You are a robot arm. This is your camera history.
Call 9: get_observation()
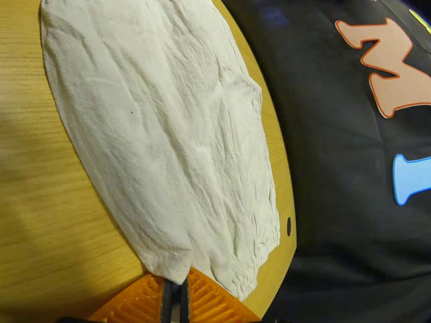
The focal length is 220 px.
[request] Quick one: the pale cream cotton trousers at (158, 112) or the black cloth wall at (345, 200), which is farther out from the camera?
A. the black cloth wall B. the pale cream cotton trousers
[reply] A
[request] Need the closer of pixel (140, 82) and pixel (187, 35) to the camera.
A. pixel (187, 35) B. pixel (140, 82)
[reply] B
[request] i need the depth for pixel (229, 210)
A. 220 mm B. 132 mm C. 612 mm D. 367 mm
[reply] A
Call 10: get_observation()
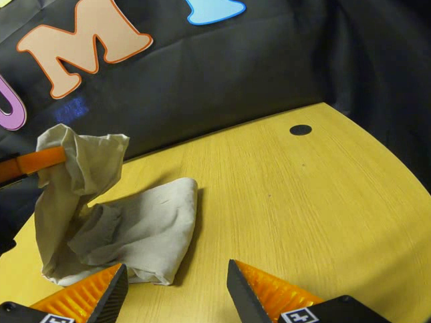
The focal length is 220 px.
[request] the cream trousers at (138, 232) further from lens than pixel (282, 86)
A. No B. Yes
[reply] A
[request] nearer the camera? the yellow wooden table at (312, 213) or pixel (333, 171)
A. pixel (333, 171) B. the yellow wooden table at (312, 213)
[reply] B
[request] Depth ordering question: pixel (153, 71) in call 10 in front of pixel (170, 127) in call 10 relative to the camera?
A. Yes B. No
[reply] A
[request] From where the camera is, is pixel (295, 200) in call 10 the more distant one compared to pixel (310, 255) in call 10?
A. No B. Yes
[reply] B
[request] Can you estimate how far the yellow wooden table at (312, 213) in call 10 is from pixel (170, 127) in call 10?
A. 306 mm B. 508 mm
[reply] B
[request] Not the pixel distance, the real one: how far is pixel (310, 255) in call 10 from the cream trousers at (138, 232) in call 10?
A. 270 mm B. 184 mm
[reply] A
